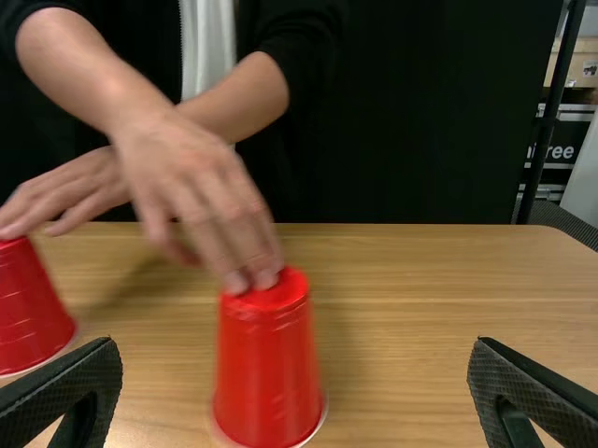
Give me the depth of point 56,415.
7.2 centimeters

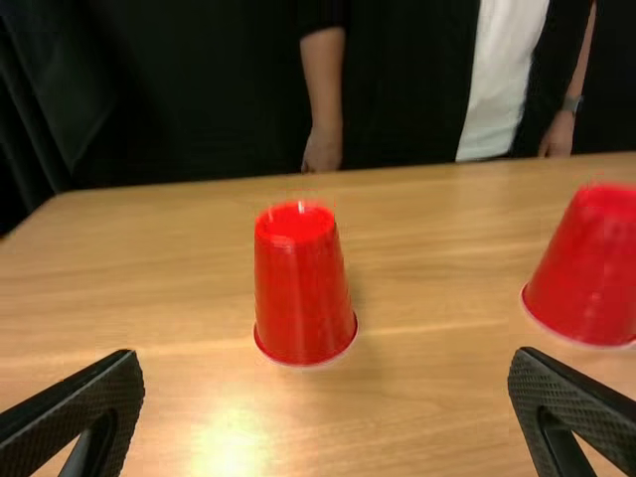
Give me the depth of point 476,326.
35.2 centimeters

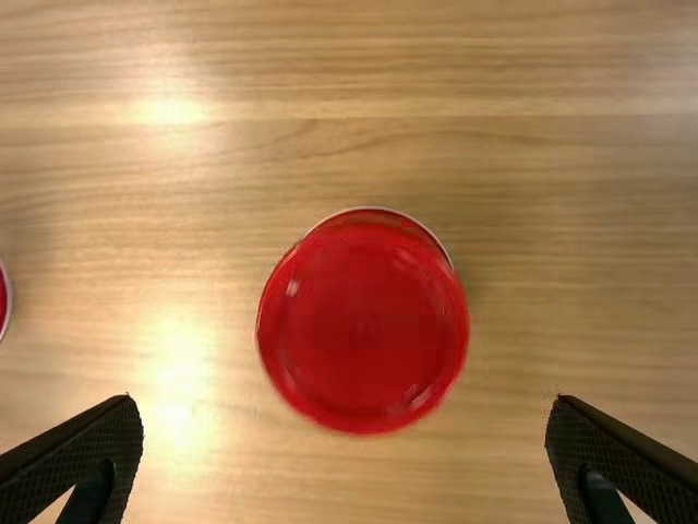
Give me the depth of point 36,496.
6.5 centimeters

